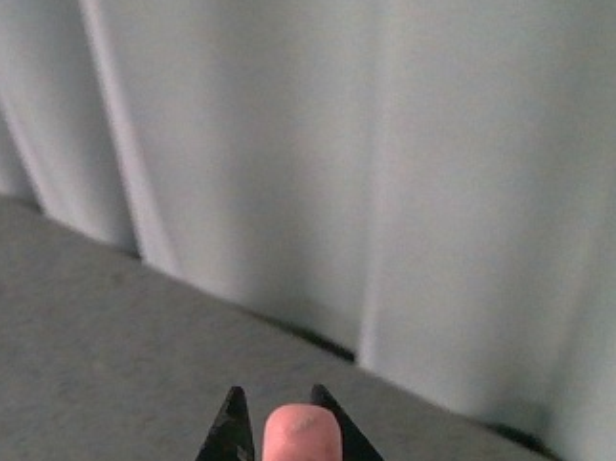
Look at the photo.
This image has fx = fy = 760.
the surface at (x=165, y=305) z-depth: 61.1 centimeters
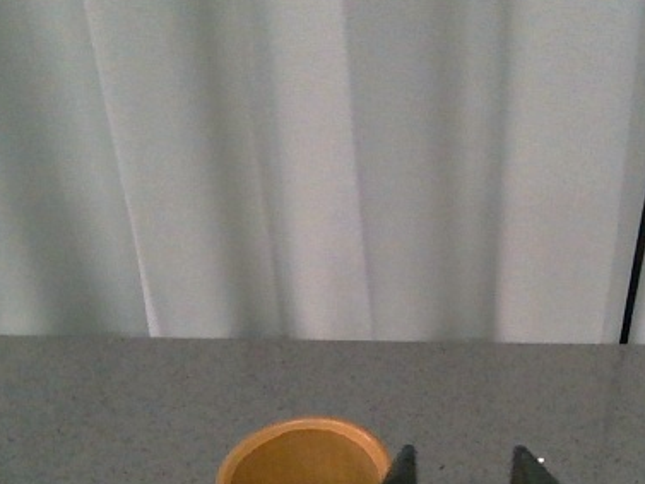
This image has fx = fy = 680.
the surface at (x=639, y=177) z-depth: 55.6 centimeters
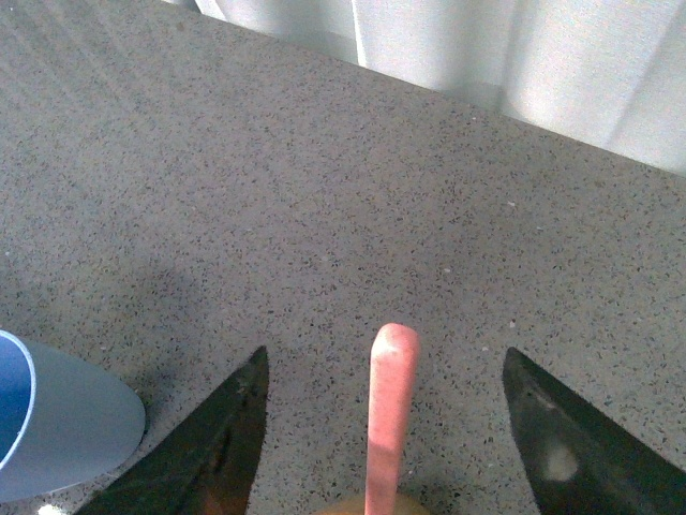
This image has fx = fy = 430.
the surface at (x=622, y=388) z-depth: 24.6 centimeters
